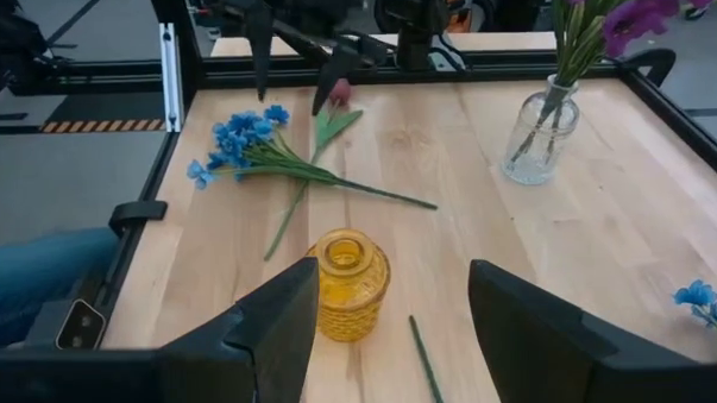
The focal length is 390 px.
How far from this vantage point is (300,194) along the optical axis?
465mm

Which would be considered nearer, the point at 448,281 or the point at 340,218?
the point at 448,281

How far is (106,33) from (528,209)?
3.015m

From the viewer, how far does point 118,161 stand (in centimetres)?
174.3

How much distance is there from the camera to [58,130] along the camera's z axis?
1896 millimetres

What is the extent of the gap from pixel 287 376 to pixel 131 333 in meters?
0.343

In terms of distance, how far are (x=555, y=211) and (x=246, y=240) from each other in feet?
1.176

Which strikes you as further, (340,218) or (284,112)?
(284,112)

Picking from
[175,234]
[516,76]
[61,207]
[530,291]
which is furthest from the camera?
[61,207]

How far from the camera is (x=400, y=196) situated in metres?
0.461

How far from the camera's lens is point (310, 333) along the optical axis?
9.5 centimetres

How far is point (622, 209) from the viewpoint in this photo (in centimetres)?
45.4

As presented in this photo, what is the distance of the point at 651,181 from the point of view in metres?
0.488

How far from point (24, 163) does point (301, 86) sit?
1792mm

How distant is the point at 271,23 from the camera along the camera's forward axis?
0.385 metres

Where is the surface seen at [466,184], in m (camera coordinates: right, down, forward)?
(0.135, -0.021, 0.480)

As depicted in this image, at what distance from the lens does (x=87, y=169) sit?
1.705 m

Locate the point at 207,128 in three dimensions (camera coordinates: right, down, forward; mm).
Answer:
(-217, -104, 553)

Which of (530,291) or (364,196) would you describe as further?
(364,196)

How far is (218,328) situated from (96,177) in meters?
1.962

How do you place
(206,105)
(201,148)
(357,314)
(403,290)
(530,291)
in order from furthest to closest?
1. (206,105)
2. (201,148)
3. (403,290)
4. (357,314)
5. (530,291)

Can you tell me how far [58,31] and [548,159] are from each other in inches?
127.85

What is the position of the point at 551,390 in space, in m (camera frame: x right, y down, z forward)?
(0.034, 0.034, 0.067)
